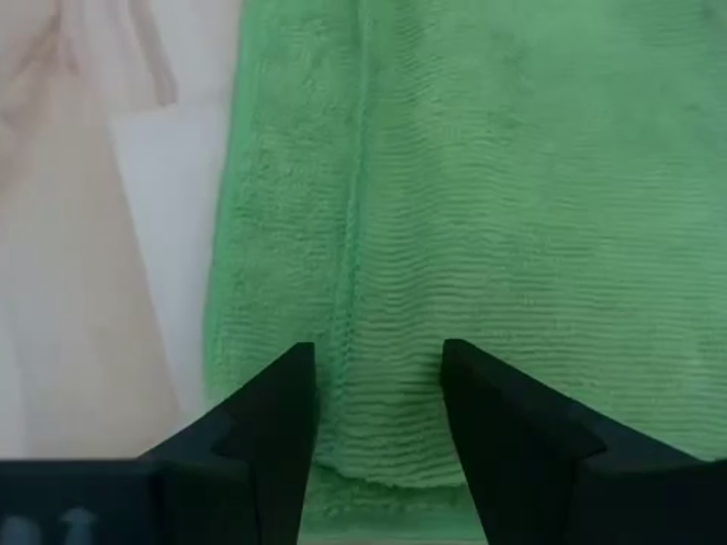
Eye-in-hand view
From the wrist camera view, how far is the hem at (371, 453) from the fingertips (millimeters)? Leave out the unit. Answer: 19
